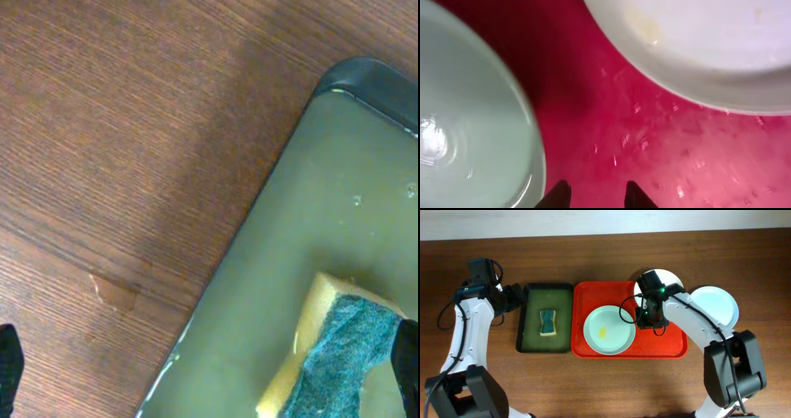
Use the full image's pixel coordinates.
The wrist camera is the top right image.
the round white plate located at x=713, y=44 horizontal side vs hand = right
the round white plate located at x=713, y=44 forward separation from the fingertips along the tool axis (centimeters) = 4.0
